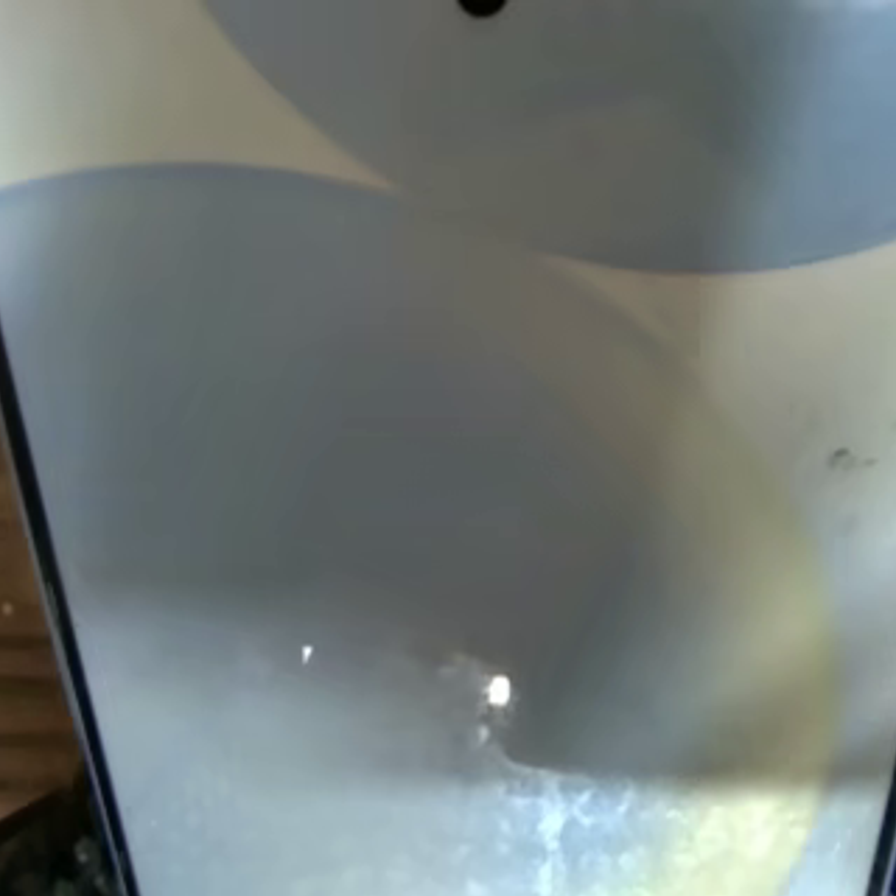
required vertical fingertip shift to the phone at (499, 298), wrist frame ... up: 5.7 cm
